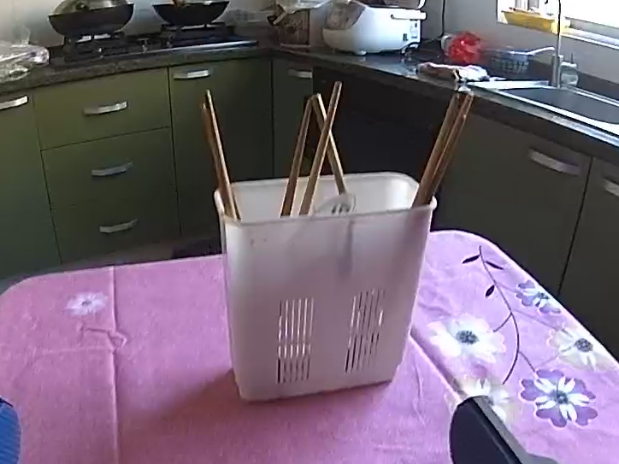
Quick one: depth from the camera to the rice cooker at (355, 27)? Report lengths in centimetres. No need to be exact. The rice cooker at (355, 27) sits about 151 centimetres away.
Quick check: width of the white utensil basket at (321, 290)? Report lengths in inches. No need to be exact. Just about 5 inches.
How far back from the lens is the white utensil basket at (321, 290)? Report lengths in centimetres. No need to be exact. Depth: 35 centimetres.
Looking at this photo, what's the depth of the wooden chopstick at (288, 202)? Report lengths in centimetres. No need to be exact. Somewhere near 37 centimetres.
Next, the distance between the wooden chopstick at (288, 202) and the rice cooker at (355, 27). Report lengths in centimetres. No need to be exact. About 137 centimetres apart.
